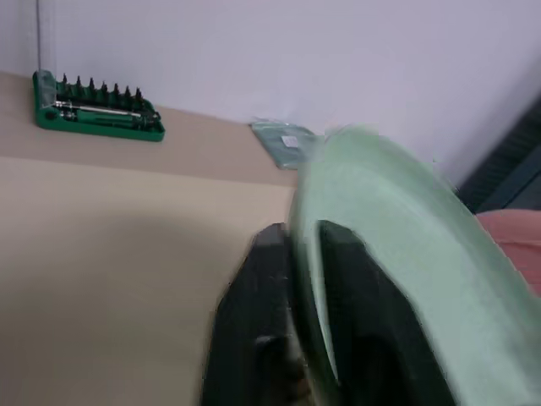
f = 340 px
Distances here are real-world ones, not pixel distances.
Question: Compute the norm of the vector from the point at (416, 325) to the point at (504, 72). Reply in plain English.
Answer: The estimated distance from the point at (504, 72) to the point at (416, 325) is 107.7 centimetres.

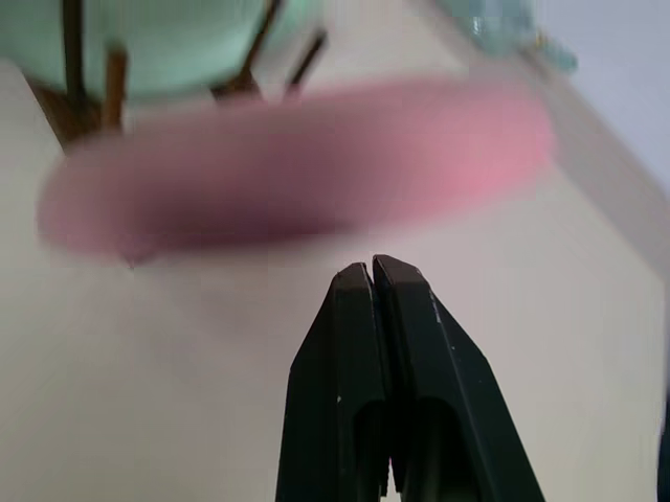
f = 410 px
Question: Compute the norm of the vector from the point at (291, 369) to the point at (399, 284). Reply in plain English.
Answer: The estimated distance from the point at (399, 284) to the point at (291, 369) is 2.4 centimetres.

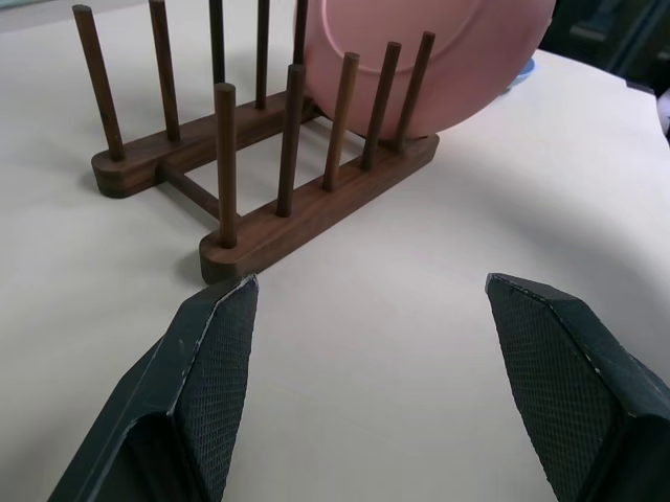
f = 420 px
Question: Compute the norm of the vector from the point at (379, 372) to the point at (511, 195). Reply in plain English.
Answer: The estimated distance from the point at (511, 195) to the point at (379, 372) is 18.8 centimetres.

